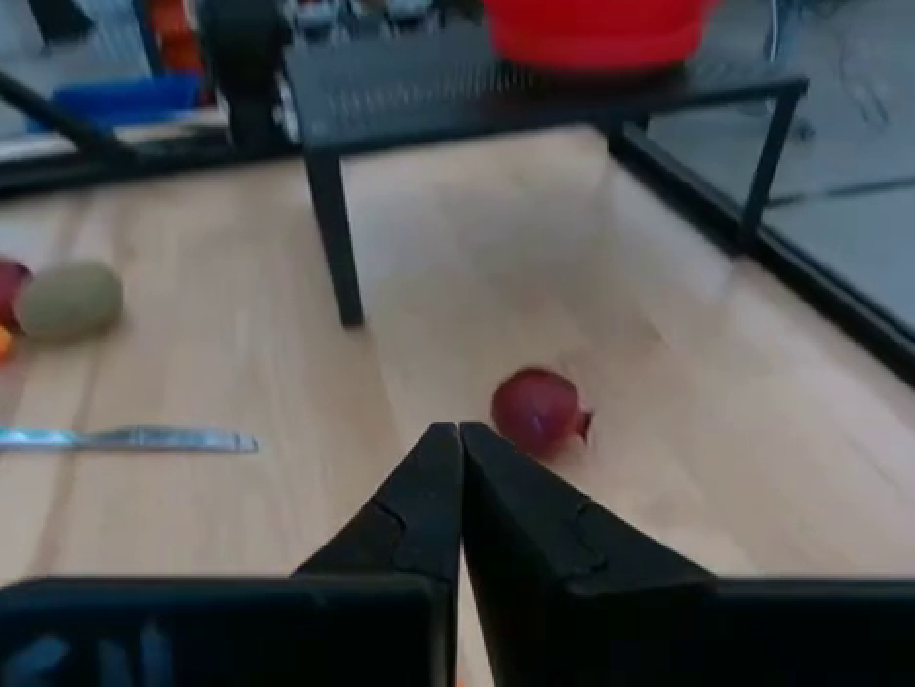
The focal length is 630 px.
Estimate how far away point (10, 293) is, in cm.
45.4
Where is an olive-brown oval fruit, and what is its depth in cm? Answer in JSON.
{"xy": [67, 307], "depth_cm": 43.7}
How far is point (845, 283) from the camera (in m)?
0.419
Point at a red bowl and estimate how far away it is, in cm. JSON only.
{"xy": [566, 26], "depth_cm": 37.6}
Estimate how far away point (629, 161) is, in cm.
62.3
